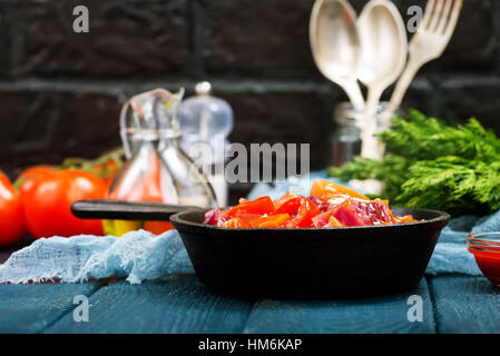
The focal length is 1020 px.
**Can the hand, opened 4.6 cm, get around the red tomato seen at <60, 201>?
[1] No
[2] Yes**
1

**Need the closer of the glass oil cruet seen at <155, 161> and the cast iron skillet seen at <293, 254> to the camera.
[1] the glass oil cruet
[2] the cast iron skillet**
2

**So how long's the glass oil cruet seen at <155, 161>?
[1] 20.1 cm
[2] 10.8 cm
[3] 69.0 cm
[4] 37.2 cm**
2

